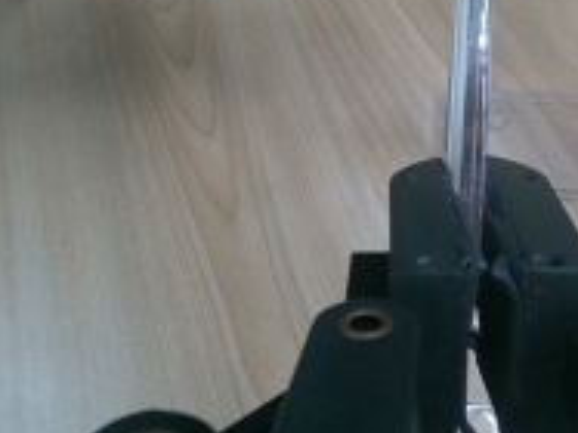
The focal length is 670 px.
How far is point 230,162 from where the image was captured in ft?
0.89

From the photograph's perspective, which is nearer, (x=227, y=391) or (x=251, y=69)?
(x=227, y=391)

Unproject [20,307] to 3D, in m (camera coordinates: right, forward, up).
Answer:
(-0.091, 0.254, -0.031)

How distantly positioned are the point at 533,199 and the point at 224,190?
0.610 ft

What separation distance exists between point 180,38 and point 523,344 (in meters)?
0.26

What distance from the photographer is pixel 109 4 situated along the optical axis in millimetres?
322

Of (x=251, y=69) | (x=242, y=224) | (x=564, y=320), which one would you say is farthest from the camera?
(x=251, y=69)

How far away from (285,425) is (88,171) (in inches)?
9.22

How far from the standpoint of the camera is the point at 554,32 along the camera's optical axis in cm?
28.0

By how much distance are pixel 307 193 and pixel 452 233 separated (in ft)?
0.58

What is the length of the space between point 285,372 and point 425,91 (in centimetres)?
12.7

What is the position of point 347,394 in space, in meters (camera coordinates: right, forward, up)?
(0.006, 0.062, -0.016)

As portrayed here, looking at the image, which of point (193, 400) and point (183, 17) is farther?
point (183, 17)

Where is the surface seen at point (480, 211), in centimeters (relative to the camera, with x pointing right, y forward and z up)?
(2.6, 8.8, 0.1)

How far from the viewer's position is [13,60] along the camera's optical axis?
0.31 meters

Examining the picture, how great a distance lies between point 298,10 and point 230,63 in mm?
41

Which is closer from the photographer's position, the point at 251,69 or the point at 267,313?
the point at 267,313

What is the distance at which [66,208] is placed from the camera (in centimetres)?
27.1

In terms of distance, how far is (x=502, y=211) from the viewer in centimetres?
8.7

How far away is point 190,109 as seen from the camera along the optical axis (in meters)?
0.29

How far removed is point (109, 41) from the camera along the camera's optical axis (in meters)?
0.31

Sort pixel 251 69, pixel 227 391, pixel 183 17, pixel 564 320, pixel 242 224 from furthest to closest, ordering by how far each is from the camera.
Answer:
1. pixel 183 17
2. pixel 251 69
3. pixel 242 224
4. pixel 227 391
5. pixel 564 320

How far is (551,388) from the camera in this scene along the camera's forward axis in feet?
0.25
